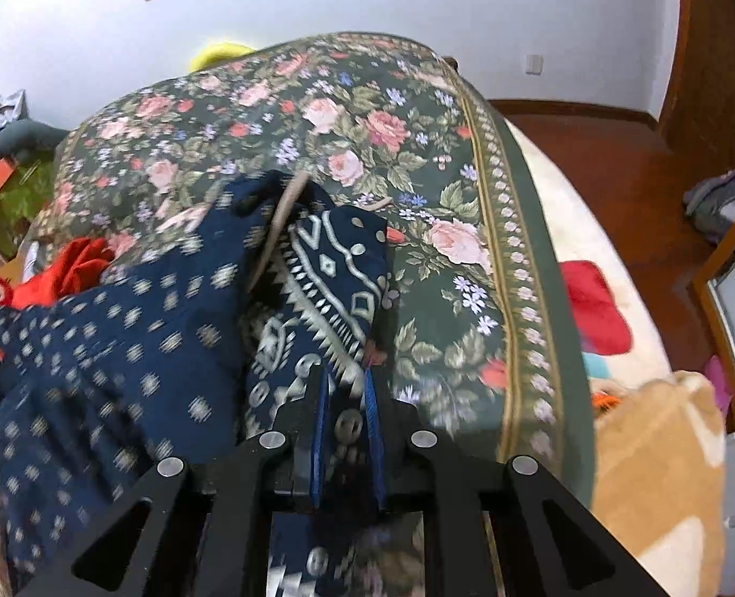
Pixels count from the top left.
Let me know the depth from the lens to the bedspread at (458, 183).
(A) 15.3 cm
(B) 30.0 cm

B

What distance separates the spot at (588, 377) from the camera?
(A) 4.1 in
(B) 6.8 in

B

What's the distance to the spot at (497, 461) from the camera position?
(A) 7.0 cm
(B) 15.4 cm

B

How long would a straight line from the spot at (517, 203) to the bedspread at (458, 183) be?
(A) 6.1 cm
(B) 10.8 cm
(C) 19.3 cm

A

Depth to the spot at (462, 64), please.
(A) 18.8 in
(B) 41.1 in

B

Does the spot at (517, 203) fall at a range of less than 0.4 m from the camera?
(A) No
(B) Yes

B

